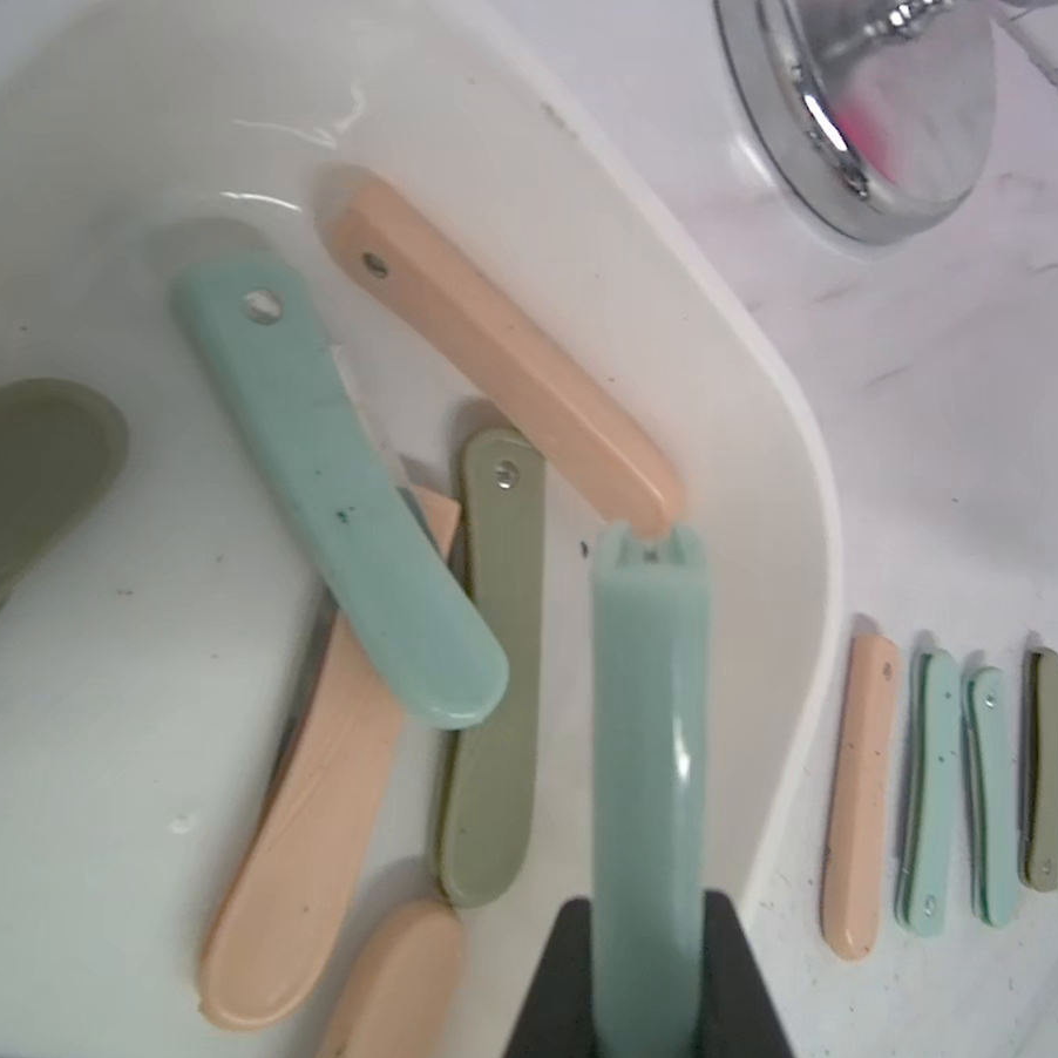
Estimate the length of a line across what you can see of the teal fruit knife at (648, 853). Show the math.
True size ~ 1.0 cm
Opposite edges: (593, 853), (703, 853)
Size in the image = 703 - 593 = 110 px
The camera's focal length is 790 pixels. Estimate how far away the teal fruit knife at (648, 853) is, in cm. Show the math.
Depth = focal length * true size / size in the image = 790 * 1.0 / 110 = 7.2 cm
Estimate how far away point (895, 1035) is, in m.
0.29
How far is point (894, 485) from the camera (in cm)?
30.8
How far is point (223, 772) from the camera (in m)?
0.15
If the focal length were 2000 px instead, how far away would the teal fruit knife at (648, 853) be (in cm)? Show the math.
Depth = focal length * true size / size in the image = 2000 * 1.0 / 110 = 18.2 cm
